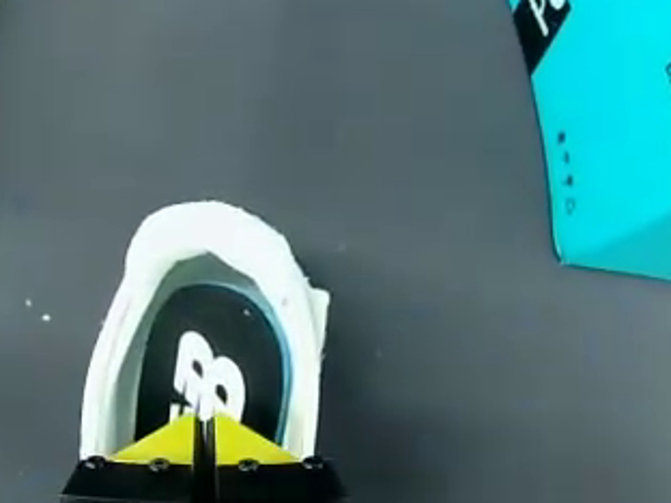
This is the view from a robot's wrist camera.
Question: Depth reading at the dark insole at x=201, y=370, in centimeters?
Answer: 14.3

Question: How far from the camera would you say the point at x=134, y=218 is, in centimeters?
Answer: 22.7

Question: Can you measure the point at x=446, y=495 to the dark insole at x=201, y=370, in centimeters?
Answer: 16.2

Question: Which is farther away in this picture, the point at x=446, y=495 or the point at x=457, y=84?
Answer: point at x=457, y=84

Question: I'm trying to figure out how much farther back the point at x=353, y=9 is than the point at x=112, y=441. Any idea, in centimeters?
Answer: 15.5

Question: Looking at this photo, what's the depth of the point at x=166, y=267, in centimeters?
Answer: 12.9

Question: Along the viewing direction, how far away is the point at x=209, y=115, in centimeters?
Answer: 24.8

